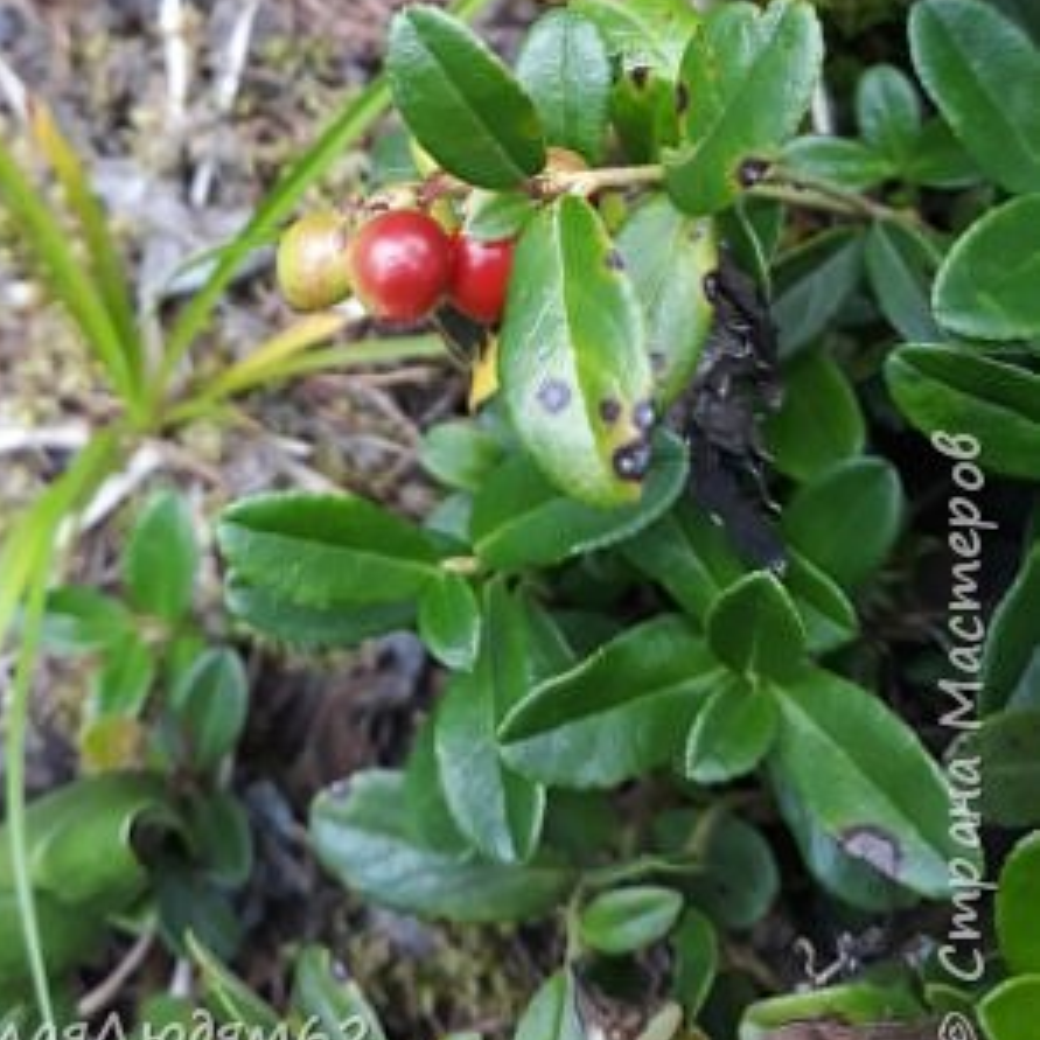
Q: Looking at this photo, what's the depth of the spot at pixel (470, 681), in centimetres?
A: Roughly 26.9 centimeters
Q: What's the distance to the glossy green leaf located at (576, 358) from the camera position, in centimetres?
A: Roughly 23.6 centimeters
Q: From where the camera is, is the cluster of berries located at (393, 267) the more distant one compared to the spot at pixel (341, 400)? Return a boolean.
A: False
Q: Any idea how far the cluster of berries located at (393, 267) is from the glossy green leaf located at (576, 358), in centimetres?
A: Roughly 1.5 centimeters
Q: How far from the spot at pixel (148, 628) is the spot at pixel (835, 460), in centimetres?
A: Roughly 7.1 centimeters
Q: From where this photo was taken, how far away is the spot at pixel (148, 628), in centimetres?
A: Roughly 30.6 centimeters
